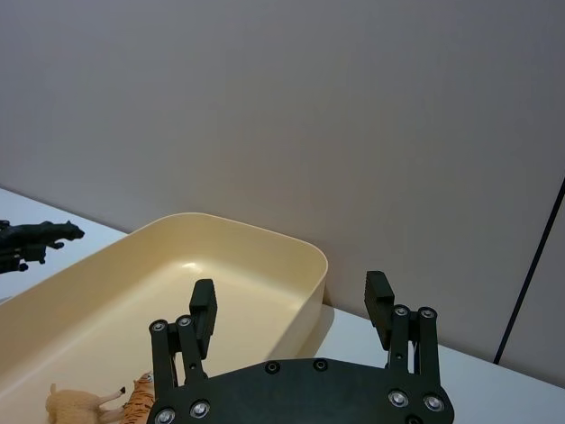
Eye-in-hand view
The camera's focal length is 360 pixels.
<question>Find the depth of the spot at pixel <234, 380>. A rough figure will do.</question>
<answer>11cm</answer>
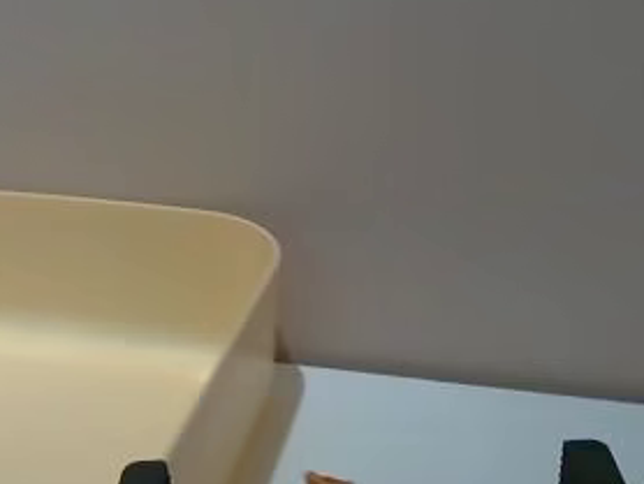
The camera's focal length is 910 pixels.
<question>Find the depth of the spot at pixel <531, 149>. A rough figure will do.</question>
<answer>42cm</answer>
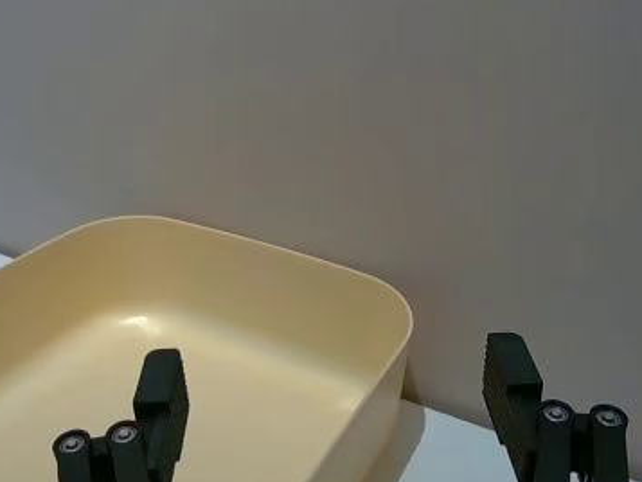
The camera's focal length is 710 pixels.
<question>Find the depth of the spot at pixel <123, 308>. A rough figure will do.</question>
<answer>51cm</answer>
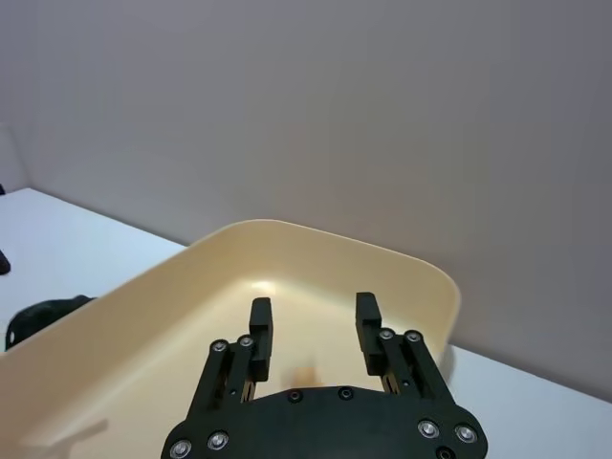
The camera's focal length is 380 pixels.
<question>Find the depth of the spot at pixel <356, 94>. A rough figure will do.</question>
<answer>31cm</answer>
